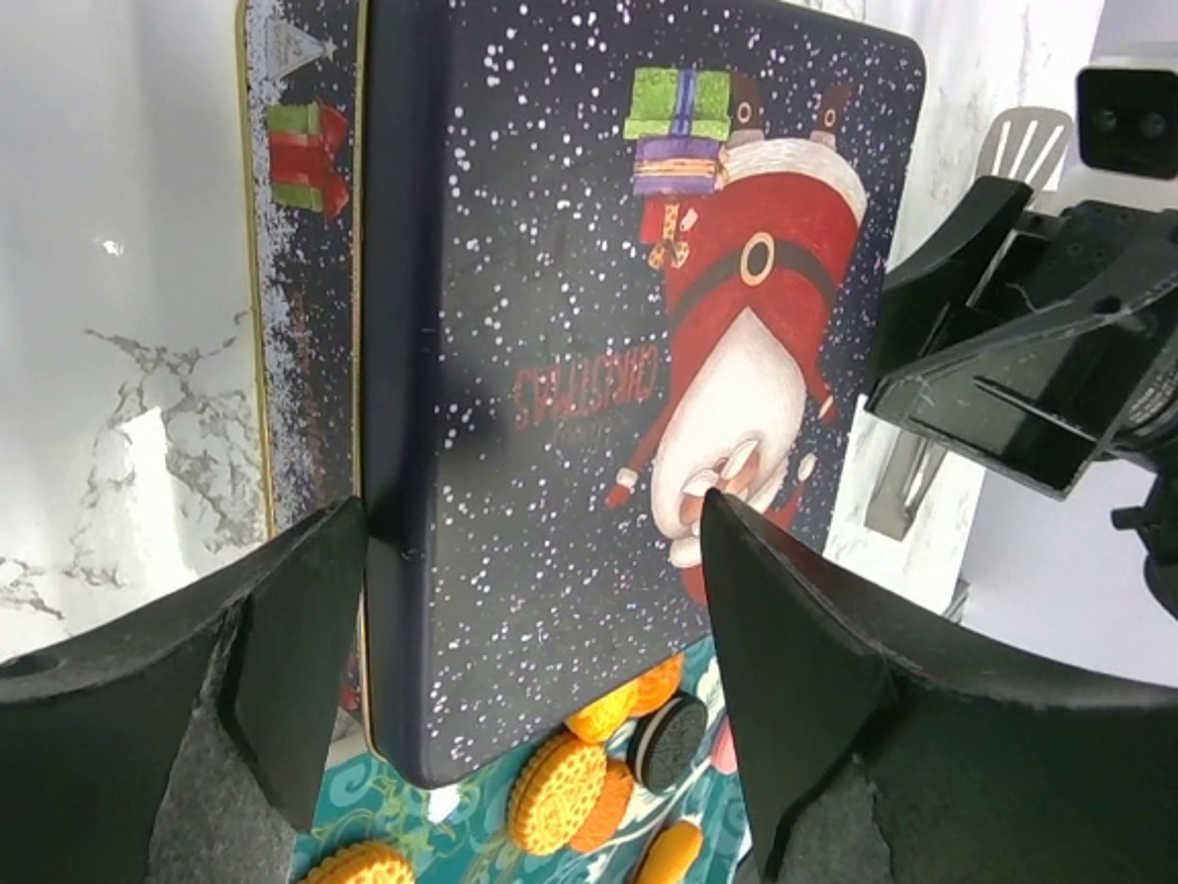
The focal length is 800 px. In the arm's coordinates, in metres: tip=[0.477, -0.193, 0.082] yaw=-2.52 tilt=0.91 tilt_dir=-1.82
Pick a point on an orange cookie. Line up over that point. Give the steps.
Orange cookie: pixel (558, 787)
Going straight down, the gripper lands at: (498, 493)
Error right in the picture ≈ 0.075 m
Error up in the picture ≈ -0.166 m
Picture right, in the arm's axes = (cos(yaw), sin(yaw)) = (cos(-2.52), sin(-2.52)) = (-0.813, -0.582)
Picture up, in the arm's axes = (-sin(yaw), cos(yaw)) = (0.582, -0.813)
Move = error right · picture right + error up · picture up = 0.075 · (-0.813, -0.582) + (-0.166) · (0.582, -0.813) = (-0.158, 0.091) m
Target = tip + move = (0.477, -0.193) + (-0.158, 0.091) = (0.319, -0.102) m
Distance to move = √((-0.158)² + 0.091²) = 0.182 m
Lined up to begin with (within 0.02 m)? 0.182 ≥ 0.02, so no
